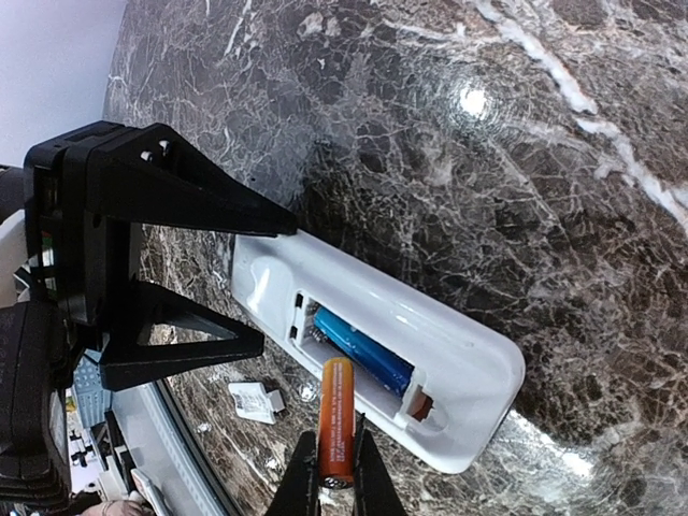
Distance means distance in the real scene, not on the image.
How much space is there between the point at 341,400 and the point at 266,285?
0.060 m

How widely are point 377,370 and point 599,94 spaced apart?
0.343 ft

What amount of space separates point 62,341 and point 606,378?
0.149 metres

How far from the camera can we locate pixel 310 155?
0.150m

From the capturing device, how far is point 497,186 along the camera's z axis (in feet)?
0.317

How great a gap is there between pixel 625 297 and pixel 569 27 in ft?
0.242

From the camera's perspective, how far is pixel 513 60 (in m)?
0.087

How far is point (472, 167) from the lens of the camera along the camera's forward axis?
3.99 inches

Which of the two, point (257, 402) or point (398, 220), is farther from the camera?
point (257, 402)

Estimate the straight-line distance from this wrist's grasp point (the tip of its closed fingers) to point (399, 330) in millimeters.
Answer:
38

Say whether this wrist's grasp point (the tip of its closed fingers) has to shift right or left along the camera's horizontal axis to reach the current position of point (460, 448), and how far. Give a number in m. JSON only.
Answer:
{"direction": "right", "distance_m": 0.036}

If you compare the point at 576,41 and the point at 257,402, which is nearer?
the point at 576,41

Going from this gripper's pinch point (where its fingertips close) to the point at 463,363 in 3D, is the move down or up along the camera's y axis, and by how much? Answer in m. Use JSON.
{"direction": "up", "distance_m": 0.024}

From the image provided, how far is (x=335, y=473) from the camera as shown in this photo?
83mm

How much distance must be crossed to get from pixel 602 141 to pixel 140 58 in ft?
1.397

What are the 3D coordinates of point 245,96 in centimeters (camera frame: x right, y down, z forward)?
(-4.7, -8.7, 18.1)

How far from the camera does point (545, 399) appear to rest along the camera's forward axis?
3.56 inches

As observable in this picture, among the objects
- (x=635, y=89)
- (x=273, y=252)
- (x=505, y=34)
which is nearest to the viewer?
(x=635, y=89)

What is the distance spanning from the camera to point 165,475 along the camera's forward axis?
43.1 cm

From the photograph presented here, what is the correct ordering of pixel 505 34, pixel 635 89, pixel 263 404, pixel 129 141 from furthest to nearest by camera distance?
pixel 263 404, pixel 129 141, pixel 505 34, pixel 635 89

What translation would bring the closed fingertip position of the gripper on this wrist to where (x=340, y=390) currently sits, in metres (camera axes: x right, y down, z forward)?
(0.002, -0.013, 0.011)

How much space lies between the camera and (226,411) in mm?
239

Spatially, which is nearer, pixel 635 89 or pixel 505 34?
pixel 635 89

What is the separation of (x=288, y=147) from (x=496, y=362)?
0.402ft

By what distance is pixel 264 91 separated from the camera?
0.168 m

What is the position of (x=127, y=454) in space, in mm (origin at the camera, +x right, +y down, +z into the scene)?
(-464, 439, 658)

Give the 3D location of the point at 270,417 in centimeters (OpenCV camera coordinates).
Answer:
(-3.3, 8.3, 17.9)
